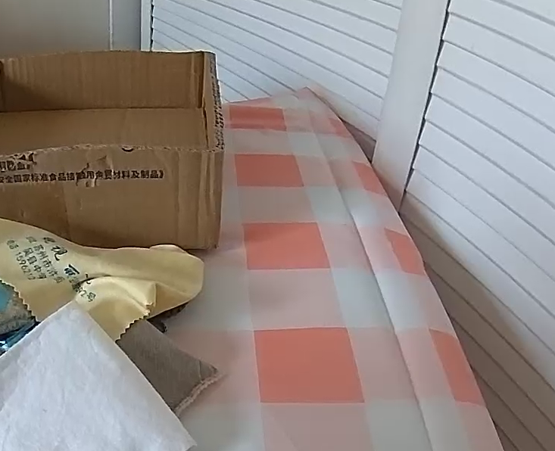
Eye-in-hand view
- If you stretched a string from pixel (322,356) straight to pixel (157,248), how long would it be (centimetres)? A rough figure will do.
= 13
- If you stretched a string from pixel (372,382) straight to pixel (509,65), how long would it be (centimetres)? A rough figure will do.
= 26
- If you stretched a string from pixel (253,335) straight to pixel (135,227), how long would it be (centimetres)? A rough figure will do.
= 10
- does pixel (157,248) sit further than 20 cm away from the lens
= yep
